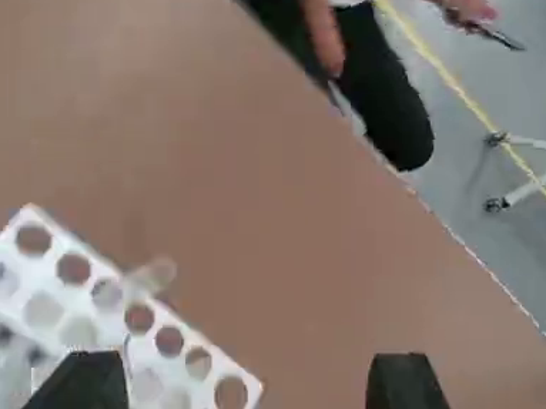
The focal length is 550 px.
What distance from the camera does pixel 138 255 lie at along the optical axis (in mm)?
514

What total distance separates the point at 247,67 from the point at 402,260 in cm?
33.5

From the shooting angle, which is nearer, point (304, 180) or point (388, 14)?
point (304, 180)

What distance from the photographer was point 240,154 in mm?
642

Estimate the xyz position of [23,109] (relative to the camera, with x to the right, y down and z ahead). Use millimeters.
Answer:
(-222, -85, 494)

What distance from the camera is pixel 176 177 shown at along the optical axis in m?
0.57

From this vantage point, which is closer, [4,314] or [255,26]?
[4,314]

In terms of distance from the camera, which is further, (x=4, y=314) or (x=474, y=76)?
(x=474, y=76)

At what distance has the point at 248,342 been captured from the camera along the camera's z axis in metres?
0.56

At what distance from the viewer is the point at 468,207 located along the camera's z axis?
8.210ft

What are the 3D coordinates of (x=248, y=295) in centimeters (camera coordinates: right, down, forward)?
(-2.5, 9.5, 57.8)

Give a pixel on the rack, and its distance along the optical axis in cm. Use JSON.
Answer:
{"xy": [84, 335], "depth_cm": 36.1}

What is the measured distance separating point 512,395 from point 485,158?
2157 millimetres

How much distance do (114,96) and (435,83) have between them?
95.70 inches

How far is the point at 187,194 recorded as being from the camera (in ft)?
1.88

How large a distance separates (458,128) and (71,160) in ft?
8.15

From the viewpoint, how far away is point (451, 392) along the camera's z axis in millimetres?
725

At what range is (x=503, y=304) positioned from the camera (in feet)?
2.92
